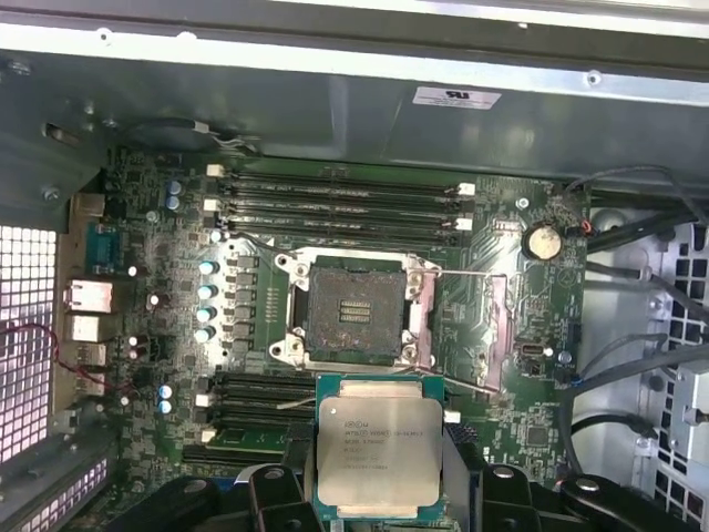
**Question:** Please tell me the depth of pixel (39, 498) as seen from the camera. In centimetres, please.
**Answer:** About 21 centimetres

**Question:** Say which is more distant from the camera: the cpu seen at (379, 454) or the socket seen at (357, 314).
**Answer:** The socket

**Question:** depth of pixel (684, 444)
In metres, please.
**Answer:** About 0.20 metres

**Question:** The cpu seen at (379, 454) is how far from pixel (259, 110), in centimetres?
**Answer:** About 15 centimetres

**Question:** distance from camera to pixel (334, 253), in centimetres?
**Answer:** About 27 centimetres

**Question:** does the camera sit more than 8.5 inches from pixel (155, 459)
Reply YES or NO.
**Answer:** YES

